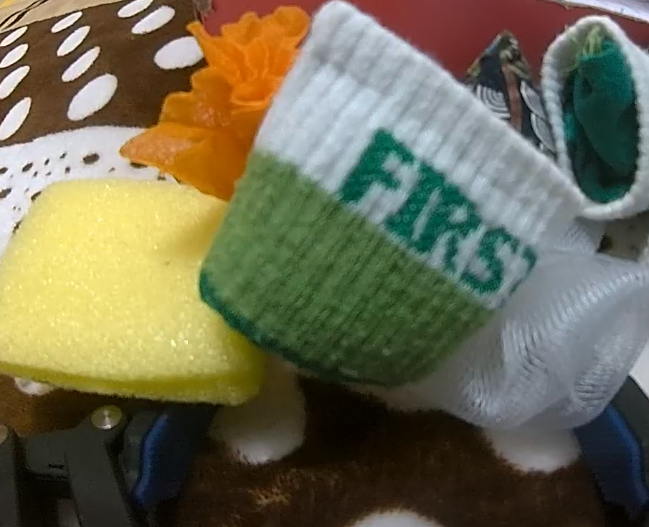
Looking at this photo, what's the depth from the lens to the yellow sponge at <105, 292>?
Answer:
8.0 cm.
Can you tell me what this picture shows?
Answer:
A yellow sponge, a green and white ribbed knit item with lettering on it, an orange ruffled flower-like object and some sheer white material sit on a brown and white spotted fabric, with parts of a black and blue gripper at the bottom edge.
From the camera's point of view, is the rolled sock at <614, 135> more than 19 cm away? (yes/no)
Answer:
No.
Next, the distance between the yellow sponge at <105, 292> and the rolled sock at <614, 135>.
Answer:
12.1 cm.
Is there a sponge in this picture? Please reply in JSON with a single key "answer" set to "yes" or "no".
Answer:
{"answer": "yes"}
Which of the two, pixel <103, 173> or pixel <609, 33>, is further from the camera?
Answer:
Pixel <103, 173>.
